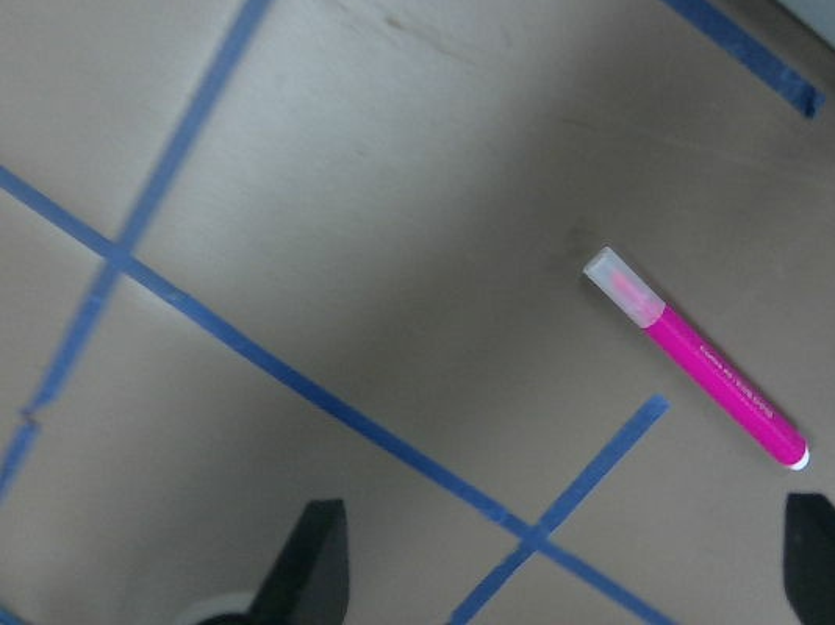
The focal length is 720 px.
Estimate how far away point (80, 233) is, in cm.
34.0
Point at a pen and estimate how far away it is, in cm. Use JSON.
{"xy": [701, 377], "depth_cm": 31.8}
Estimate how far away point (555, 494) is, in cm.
35.4
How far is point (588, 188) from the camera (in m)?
0.306
